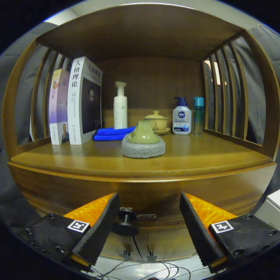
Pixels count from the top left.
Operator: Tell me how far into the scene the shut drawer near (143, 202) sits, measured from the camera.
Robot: roughly 14.3 cm
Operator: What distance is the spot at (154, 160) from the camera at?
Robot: roughly 18.1 cm
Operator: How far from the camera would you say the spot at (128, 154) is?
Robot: roughly 19.7 cm
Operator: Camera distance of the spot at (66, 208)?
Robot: roughly 15.4 cm
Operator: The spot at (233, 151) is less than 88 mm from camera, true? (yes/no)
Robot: no
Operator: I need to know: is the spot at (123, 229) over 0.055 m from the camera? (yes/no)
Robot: yes
